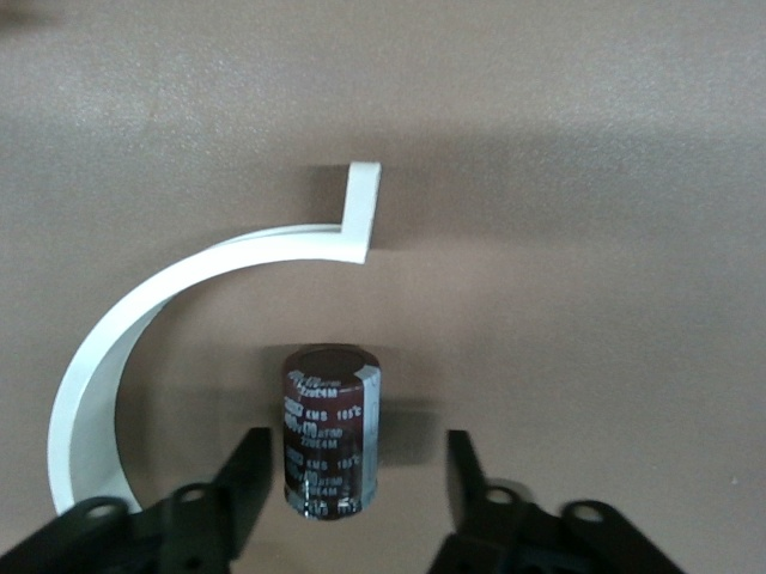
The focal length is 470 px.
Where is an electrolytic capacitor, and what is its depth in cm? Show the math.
Pixel: (332, 432)
Edge pixels: (332, 344), (332, 520)
Size in the image = 520 − 344 = 176 px
Real size ≈ 5.4 cm
Depth = focal length × real size / size in the image = 470 × 5.4 / 176 = 14.4 cm
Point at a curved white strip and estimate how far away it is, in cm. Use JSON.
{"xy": [132, 322], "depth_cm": 12.4}
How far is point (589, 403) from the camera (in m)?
0.17
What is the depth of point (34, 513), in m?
0.17
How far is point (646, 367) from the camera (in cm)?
16.2
